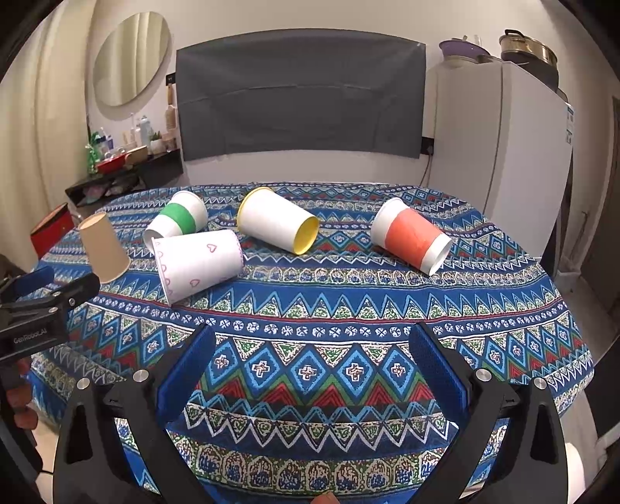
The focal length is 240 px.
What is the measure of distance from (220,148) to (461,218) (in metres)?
1.020

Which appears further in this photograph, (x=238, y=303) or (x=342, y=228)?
(x=342, y=228)

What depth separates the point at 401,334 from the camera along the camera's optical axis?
0.200 m

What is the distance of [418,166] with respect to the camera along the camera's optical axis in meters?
1.015

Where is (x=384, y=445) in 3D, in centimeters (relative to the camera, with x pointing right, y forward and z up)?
(5.1, 11.7, -12.6)

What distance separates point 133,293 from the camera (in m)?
0.235

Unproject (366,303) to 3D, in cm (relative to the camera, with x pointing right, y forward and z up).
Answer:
(5.9, 23.6, -4.6)

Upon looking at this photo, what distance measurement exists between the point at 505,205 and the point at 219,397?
0.874 metres

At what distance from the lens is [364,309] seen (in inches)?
9.01

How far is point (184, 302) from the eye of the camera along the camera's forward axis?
0.229 meters

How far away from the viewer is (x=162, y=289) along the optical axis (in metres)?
0.241

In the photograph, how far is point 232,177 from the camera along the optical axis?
1061mm

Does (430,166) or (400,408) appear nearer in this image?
(400,408)

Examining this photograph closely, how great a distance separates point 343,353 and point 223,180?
3.584 ft

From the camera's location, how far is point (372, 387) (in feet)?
0.516

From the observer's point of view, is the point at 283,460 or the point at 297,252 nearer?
the point at 283,460

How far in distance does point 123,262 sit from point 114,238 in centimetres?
3.8

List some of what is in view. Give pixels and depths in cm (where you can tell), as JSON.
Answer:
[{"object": "fridge", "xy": [500, 155], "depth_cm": 51.4}, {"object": "mirror", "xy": [130, 58]}]
